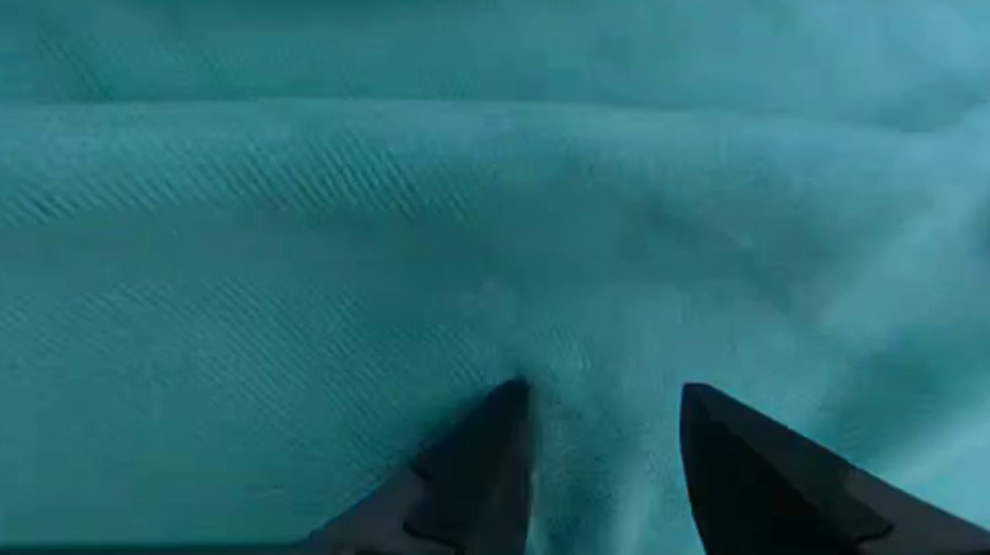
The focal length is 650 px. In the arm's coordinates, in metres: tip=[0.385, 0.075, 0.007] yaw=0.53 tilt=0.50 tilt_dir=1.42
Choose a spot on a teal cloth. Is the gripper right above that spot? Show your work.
Teal cloth: at (331, 181)
Going straight down, the gripper lands at: (596, 414)
Gap right in the picture ≈ -0.045 m
Gap up in the picture ≈ 0.038 m
Picture right, in the arm's axes = (cos(yaw), sin(yaw)) = (cos(0.53), sin(0.53)) = (0.863, 0.506)
Picture up, in the arm's axes = (-sin(yaw), cos(yaw)) = (-0.506, 0.863)
Move = gap right × picture right + gap up × picture up = -0.045 × (0.863, 0.506) + 0.038 × (-0.506, 0.863) = (-0.058, 0.010) m
Target = tip + move = (0.385, 0.075) + (-0.058, 0.010) = (0.327, 0.085) m
Distance to move = √((-0.058)² + 0.010²) = 0.059 m
Lined up (within 0.02 m)? 0.059 ≥ 0.02, so no
